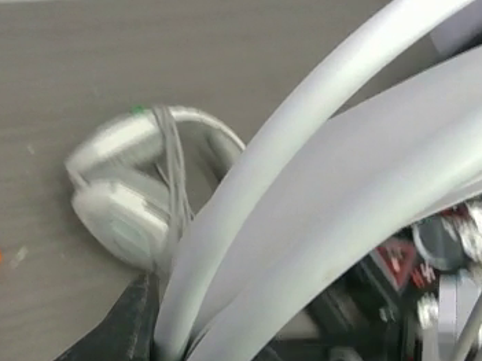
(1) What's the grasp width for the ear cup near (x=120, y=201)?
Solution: 9.1 cm
